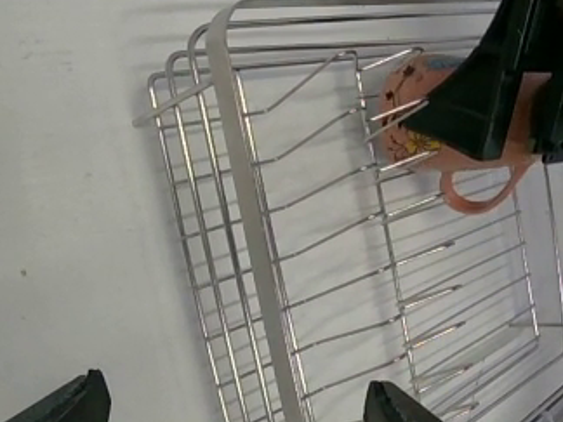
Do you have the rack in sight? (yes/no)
yes

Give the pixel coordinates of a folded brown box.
no folded brown box in this image

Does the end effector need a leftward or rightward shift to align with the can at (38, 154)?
not in the image

